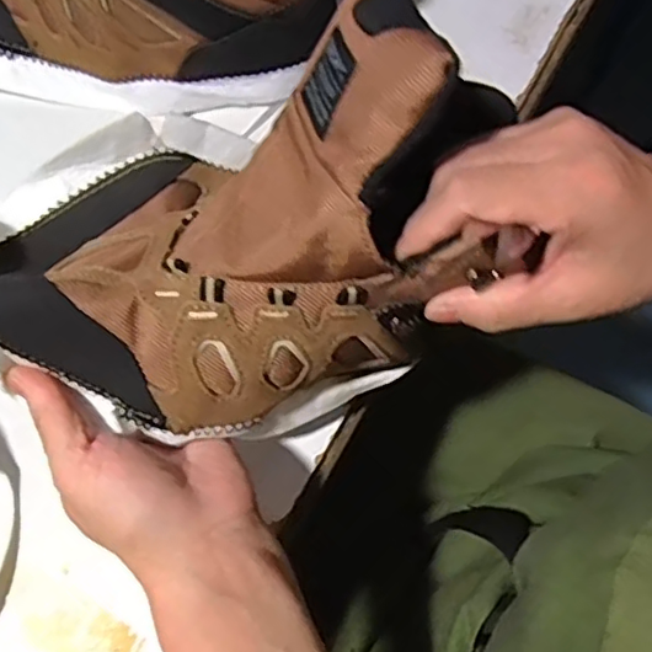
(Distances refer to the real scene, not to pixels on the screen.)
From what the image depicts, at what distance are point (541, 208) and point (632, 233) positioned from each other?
0.109 ft

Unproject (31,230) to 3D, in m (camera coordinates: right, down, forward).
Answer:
(-0.138, -0.044, 0.333)

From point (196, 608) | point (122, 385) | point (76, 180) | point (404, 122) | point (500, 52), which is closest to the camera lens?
point (404, 122)

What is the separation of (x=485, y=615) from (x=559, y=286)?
21.3cm

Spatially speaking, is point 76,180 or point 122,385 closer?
point 122,385

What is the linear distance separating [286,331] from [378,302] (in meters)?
0.038

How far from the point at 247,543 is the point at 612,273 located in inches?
6.75

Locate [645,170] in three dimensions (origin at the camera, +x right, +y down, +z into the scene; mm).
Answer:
(111, -54, 252)

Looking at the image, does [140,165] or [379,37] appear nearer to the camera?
[379,37]

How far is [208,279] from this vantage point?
0.908 ft

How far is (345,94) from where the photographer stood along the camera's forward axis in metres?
0.250

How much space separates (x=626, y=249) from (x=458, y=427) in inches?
13.20

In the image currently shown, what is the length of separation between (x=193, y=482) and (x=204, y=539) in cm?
2.5

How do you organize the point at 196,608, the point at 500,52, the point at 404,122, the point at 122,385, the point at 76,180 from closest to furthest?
the point at 404,122
the point at 196,608
the point at 122,385
the point at 76,180
the point at 500,52

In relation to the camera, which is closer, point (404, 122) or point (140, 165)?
point (404, 122)

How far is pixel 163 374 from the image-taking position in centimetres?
29.1

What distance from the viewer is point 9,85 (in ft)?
1.468

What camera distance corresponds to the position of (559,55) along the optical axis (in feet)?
1.620

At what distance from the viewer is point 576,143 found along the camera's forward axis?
0.247 m

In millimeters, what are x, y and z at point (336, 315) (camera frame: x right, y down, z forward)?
(4, -4, 282)

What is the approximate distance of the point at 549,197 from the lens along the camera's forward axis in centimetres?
24.0

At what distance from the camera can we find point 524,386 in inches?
22.26

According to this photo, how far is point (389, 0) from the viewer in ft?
0.846
